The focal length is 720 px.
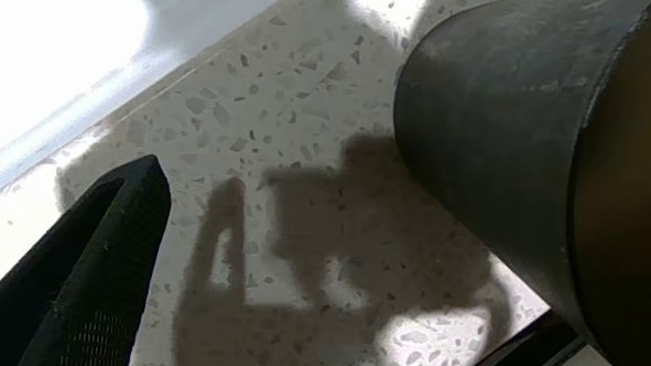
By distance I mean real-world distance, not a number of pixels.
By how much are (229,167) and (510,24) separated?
0.304 ft

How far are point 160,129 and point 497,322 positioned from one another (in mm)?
121

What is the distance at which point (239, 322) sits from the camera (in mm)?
210

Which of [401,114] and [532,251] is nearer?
[532,251]

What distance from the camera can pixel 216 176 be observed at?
20.2 centimetres

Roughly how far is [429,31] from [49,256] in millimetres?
132

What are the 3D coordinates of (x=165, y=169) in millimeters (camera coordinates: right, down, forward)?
(-43, -3, 198)

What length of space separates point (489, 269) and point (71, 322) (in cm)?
15.2

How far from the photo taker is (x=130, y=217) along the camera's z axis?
12.5 cm

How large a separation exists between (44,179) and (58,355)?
0.350ft

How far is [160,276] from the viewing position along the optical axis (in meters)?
0.203

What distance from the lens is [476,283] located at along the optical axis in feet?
0.736

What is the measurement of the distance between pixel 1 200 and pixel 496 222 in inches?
5.17

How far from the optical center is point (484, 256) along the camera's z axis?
0.223 metres

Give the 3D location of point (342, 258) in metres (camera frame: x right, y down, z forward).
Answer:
(0.005, 0.023, 0.214)

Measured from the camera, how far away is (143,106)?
19.5 cm

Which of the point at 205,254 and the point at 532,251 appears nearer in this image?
the point at 532,251

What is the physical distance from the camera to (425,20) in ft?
0.680

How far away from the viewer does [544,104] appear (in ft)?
0.351

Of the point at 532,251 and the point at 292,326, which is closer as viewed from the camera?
the point at 532,251

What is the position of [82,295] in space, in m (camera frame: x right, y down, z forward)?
(-0.035, 0.016, 0.104)
